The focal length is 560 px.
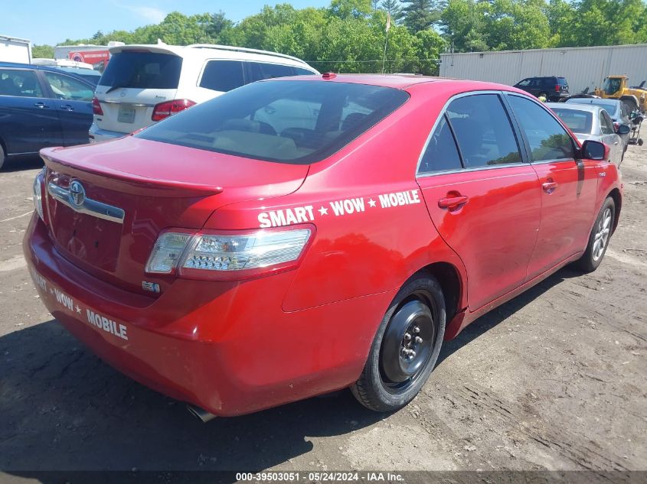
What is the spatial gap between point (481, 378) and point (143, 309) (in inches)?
82.8

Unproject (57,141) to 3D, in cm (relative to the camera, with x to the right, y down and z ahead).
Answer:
(-438, -167, 921)

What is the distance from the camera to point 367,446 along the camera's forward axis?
2.64 meters

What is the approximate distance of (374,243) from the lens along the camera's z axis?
7.85 ft

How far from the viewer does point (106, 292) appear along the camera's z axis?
228cm

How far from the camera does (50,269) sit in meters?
2.57

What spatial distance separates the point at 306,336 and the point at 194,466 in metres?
0.83

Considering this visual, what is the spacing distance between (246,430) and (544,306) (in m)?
2.80

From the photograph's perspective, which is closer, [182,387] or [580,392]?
[182,387]

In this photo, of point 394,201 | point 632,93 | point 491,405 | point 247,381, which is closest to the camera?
point 247,381

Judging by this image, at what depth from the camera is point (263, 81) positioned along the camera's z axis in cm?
374

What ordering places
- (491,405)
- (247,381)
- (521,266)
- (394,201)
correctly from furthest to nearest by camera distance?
1. (521,266)
2. (491,405)
3. (394,201)
4. (247,381)

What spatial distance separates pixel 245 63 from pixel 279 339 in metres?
6.64

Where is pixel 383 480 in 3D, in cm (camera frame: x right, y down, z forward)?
(26, 104, 243)

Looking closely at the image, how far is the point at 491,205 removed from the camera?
315 cm

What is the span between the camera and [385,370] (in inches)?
107

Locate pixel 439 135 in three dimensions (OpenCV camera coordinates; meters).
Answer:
(0.62, -0.57, 2.99)

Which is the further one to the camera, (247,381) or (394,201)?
(394,201)

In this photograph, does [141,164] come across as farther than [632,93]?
No

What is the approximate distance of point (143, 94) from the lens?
23.0 feet

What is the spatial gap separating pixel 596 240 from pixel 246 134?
12.2 ft

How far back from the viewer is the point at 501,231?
327cm

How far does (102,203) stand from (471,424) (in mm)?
2068
